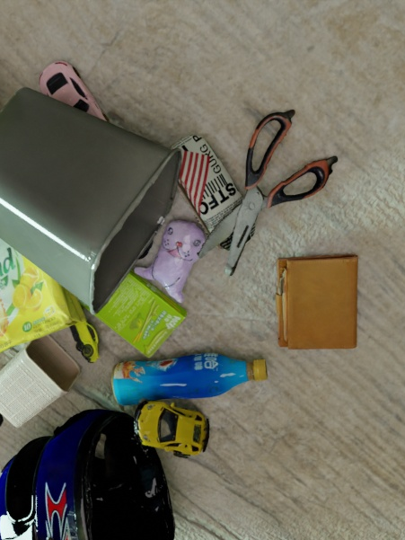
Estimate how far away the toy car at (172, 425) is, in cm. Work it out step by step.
Edge pixels: (134, 416), (209, 438)
True size parallel to the image plane: about 11.1 cm
Size in pixels = sqrt((209 - 134)^2 + (438 - 416)^2) = 78 px
Focal length: about 820 px
Depth = focal length * true size / size in pixels = 820 * 11.1 / 78 = 116.7 cm
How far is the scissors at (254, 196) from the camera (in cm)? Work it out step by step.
Edge pixels: (273, 112), (199, 257)
True size parallel to the image plane: about 20.8 cm
Size in pixels = sqrt((273 - 199)^2 + (257 - 112)^2) = 163 px
Depth = focal length * true size / size in pixels = 820 * 20.8 / 163 = 104.6 cm
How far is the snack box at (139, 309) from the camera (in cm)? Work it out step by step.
Edge pixels: (113, 292), (169, 336)
True size parallel to the image plane: about 10.3 cm
Size in pixels = sqrt((169 - 113)^2 + (336 - 292)^2) = 71 px
Depth = focal length * true size / size in pixels = 820 * 10.3 / 71 = 119.0 cm
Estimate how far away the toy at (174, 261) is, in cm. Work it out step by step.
Edge pixels: (199, 226), (158, 286)
True size parallel to the image plane: about 10.0 cm
Size in pixels = sqrt((199 - 158)^2 + (286 - 226)^2) = 73 px
Depth = focal length * true size / size in pixels = 820 * 10.0 / 73 = 112.3 cm
